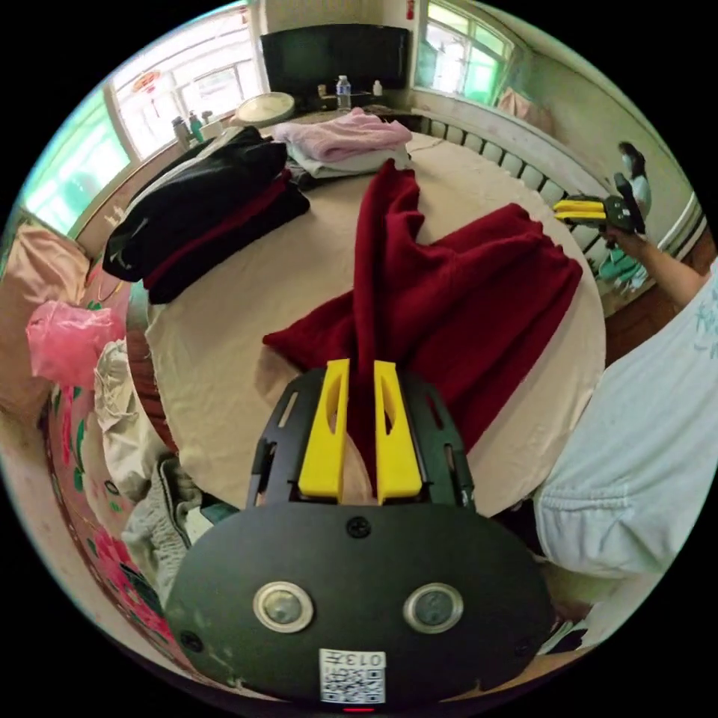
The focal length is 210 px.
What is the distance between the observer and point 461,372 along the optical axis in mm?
244

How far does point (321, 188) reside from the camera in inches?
15.77

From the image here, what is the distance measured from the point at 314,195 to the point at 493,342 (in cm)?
49.2

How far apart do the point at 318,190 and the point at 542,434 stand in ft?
2.268

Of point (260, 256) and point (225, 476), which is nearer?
point (225, 476)

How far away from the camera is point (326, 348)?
253 mm

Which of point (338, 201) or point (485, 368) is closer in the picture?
point (485, 368)

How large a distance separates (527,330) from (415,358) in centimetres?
20.7

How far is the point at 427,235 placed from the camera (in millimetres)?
355

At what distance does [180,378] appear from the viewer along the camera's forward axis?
271mm

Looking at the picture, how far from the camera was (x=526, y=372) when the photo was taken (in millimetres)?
262

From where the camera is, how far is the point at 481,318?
0.268 m

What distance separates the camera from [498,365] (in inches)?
10.14

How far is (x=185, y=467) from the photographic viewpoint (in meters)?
0.226

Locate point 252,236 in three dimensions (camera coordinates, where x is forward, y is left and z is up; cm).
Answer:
(33.9, 21.8, 25.6)

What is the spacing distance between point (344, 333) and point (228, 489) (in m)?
0.275

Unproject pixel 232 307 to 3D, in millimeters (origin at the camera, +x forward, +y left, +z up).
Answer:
(307, 217, 97)

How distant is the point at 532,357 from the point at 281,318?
400mm

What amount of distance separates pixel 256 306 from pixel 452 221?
44.3 centimetres

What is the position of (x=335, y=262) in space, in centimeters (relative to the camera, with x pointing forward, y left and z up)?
(33.0, 4.4, 17.4)
